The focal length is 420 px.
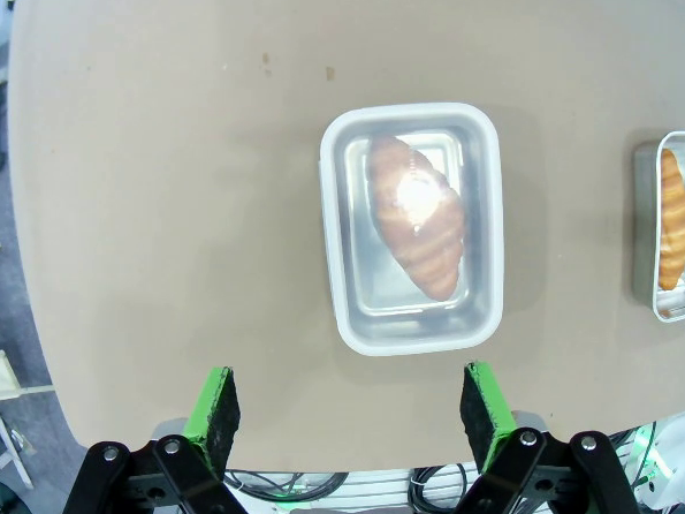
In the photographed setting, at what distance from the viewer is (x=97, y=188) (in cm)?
36.8

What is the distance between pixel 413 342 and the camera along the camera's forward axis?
0.347 meters

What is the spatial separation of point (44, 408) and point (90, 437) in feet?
4.899

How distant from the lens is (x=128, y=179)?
0.365 metres

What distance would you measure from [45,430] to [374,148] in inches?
79.53

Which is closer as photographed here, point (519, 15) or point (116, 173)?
point (519, 15)

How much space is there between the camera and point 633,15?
0.307 metres

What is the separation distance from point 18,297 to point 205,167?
1.527 metres

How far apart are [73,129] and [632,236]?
1.925 ft

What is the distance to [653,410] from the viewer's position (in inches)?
15.95

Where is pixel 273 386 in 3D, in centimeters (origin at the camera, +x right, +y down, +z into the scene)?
(-7.0, 13.2, 40.7)

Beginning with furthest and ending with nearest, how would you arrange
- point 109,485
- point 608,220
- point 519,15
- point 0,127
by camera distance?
point 0,127 → point 608,220 → point 519,15 → point 109,485

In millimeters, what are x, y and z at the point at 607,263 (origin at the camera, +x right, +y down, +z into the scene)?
(269, 6, 366)

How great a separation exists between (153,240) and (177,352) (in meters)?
0.118

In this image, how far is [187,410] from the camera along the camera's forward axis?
42.0 centimetres

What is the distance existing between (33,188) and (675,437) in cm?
104.6

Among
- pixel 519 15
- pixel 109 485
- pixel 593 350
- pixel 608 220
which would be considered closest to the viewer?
pixel 109 485

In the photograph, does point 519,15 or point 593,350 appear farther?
point 593,350

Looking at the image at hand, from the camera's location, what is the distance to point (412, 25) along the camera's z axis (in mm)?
326

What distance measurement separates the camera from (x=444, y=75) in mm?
335

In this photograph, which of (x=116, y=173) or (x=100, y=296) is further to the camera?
(x=100, y=296)

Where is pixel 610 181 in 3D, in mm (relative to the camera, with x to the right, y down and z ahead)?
(264, -74, 348)

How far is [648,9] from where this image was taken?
303 mm
